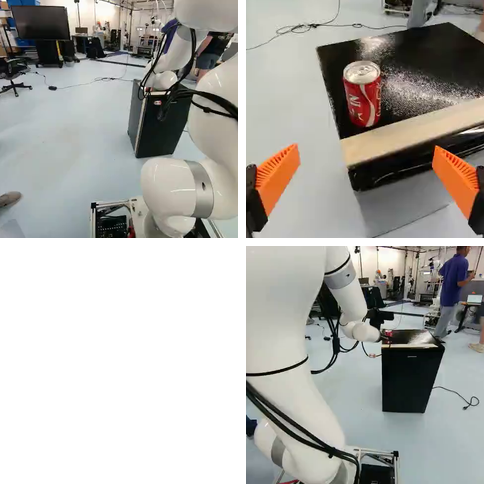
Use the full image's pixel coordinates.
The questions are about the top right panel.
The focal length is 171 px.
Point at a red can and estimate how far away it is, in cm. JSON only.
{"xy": [362, 94], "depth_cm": 26.6}
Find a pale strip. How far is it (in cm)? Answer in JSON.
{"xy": [446, 125], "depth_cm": 30.8}
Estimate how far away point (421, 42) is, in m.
0.509
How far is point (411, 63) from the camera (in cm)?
43.9
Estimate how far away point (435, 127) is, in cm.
30.6
